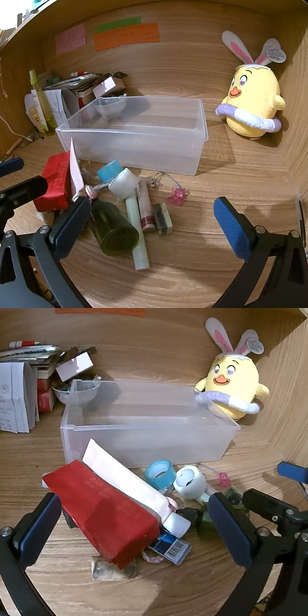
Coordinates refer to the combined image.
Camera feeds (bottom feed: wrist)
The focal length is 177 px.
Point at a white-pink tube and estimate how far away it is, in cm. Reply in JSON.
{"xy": [126, 484], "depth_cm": 18.5}
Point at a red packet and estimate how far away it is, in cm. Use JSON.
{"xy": [103, 512], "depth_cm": 15.1}
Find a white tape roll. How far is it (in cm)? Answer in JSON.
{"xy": [190, 481], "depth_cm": 20.3}
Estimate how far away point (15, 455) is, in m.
0.237
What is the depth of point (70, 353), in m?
0.295
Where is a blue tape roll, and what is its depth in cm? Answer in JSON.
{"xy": [160, 473], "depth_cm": 22.5}
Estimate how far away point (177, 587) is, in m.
0.127
